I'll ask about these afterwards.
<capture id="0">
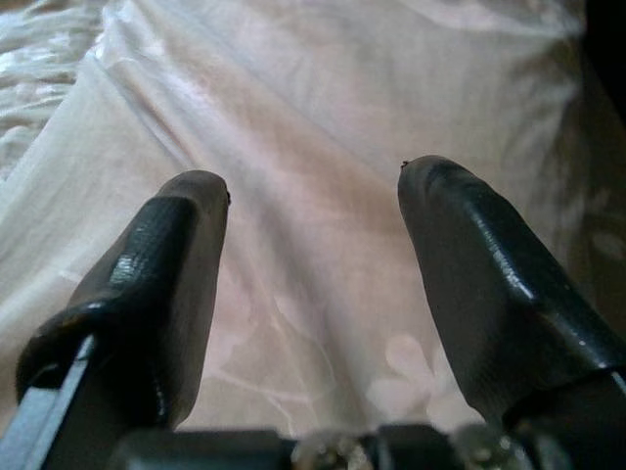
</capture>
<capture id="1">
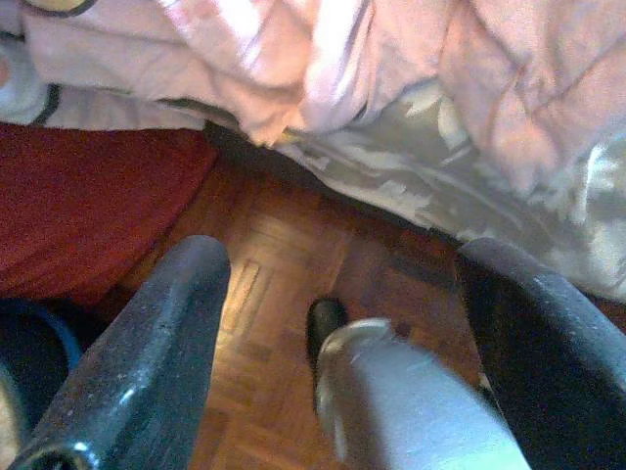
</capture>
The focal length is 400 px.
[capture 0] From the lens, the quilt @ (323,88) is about 9.3 inches away.
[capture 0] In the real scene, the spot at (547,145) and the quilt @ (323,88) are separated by 5.0 inches, point to point.
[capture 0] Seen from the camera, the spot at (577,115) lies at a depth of 8.5 inches.
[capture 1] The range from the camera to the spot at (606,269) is 14.2 inches.
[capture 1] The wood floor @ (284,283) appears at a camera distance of 26.5 inches.
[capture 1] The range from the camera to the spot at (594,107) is 7.7 inches.
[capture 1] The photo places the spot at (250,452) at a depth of 25.4 inches.
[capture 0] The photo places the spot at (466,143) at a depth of 8.1 inches.
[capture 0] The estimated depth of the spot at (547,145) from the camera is 8.1 inches.
